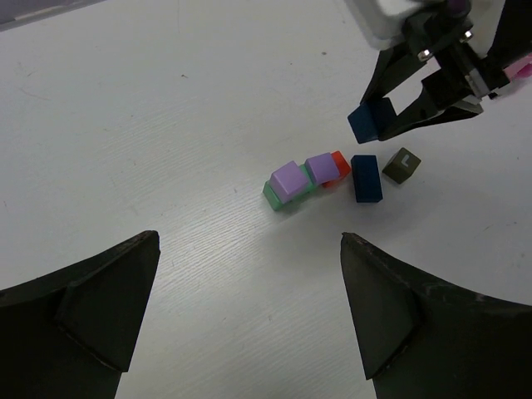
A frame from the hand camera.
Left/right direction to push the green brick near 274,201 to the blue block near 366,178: right.
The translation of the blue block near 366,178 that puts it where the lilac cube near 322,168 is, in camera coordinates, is 0.063 metres to the left, 0.008 metres up and 0.036 metres back.
